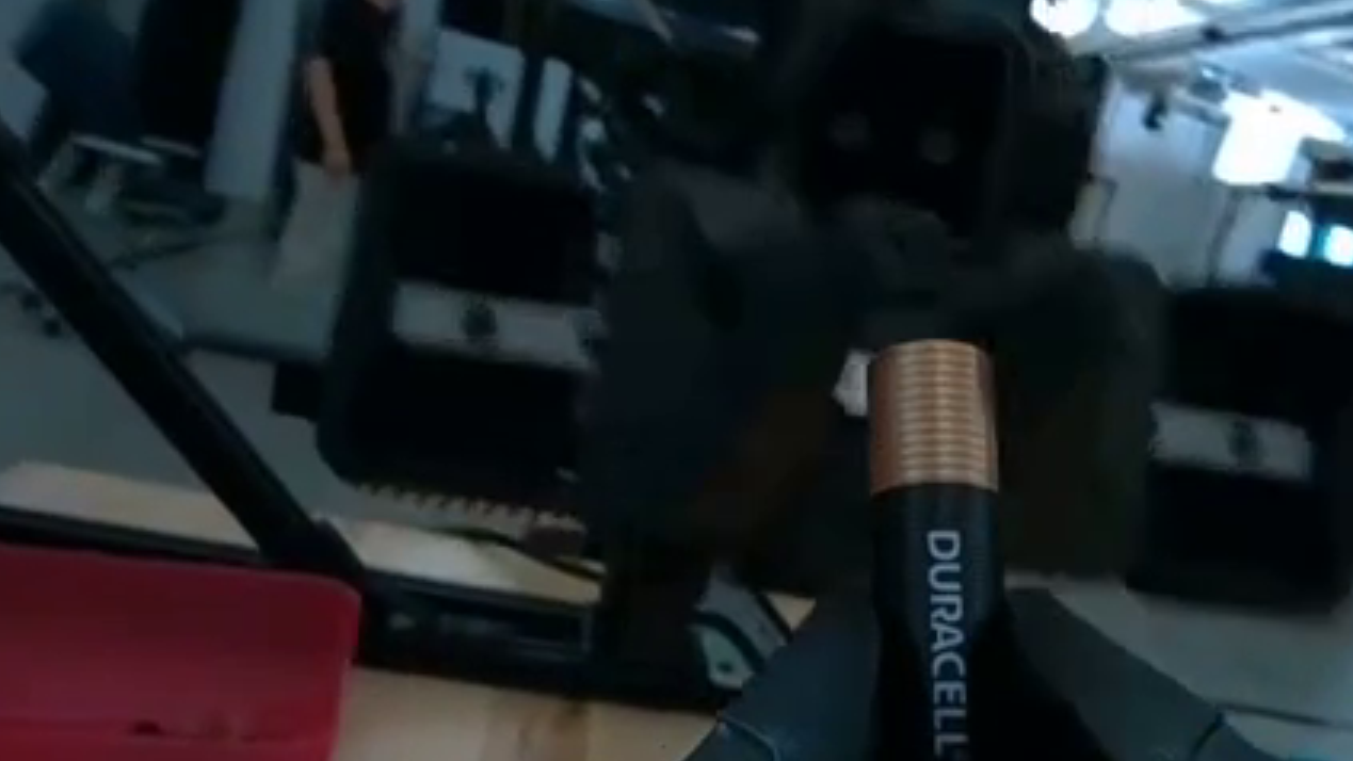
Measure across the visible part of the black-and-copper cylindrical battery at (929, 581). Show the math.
True span ≈ 1.3 cm
Endpoints: (874, 584), (1002, 579)
Span in the image = √((1002 - 874)² + (584 - 579)²) = 128 px
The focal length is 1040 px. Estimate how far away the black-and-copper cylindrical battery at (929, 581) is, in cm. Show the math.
Depth = focal length × true span / span in the image = 1040 × 1.3 / 128 = 10.6 cm
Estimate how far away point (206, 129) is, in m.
3.62
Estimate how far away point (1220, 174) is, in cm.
487.9
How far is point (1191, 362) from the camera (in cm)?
20.6
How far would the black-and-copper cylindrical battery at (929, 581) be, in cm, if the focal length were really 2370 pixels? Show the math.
Depth = focal length × true span / span in the image = 2370 × 1.3 / 128 = 24.1 cm
